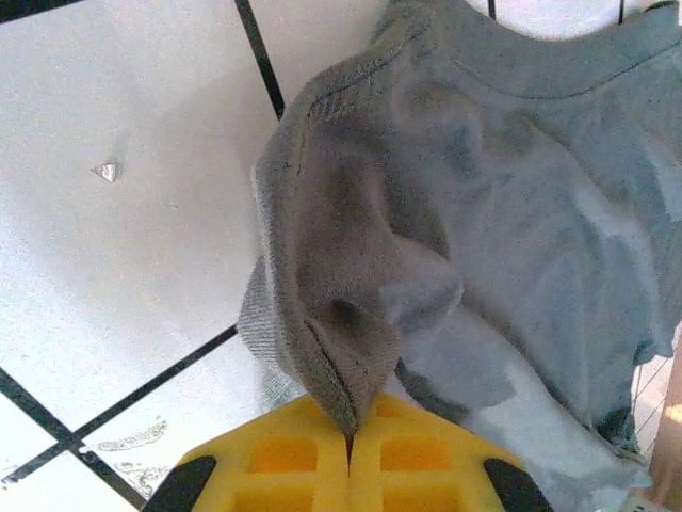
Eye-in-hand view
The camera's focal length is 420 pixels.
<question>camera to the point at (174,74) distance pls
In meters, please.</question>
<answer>Looks like 0.108 m.</answer>
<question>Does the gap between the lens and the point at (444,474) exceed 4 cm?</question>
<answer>Yes</answer>
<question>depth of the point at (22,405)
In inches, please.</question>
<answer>Roughly 4.4 in.</answer>
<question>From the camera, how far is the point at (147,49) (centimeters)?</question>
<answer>It's about 10.3 cm away.</answer>
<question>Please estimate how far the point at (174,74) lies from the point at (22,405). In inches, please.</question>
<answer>That's roughly 3.8 in.</answer>
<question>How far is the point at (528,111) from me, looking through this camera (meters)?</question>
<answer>Roughly 0.194 m from the viewpoint.</answer>
